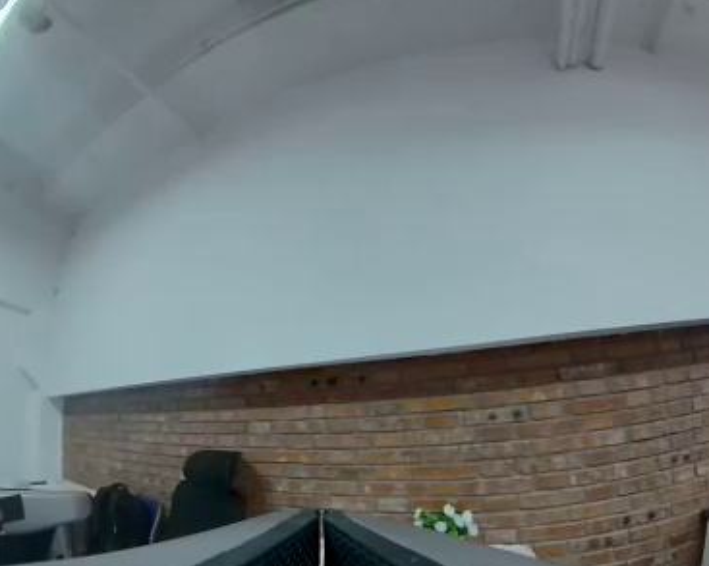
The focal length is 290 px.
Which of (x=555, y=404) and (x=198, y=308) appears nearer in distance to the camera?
(x=555, y=404)

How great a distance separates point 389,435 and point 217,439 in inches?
30.55

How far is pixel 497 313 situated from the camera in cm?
86.5

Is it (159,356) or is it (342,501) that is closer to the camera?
(342,501)

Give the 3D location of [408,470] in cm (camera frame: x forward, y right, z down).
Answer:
(84.4, 19.7, 62.2)

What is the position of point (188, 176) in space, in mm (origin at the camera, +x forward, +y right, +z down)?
(1683, -998, -704)

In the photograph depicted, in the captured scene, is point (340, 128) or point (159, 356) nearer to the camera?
point (159, 356)

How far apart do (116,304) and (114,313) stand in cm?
6.1

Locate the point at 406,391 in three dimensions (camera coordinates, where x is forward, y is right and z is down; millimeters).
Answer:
(970, 190, 373)

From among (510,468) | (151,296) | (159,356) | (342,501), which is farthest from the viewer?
(151,296)

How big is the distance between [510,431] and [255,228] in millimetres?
1293

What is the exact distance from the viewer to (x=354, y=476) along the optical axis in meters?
0.88

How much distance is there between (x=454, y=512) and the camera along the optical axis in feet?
2.22

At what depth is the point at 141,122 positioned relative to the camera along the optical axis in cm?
166.7

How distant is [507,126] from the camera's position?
1.18 metres

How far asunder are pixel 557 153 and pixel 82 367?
9.075ft

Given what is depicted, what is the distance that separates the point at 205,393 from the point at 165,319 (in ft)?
1.39

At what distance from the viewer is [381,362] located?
40.90 inches

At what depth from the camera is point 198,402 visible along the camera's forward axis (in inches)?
46.61

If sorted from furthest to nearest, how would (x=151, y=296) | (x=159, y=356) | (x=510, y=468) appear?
(x=151, y=296) > (x=159, y=356) > (x=510, y=468)

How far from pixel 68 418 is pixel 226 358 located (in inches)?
73.15

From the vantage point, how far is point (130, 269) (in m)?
1.54

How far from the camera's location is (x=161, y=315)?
128.7cm
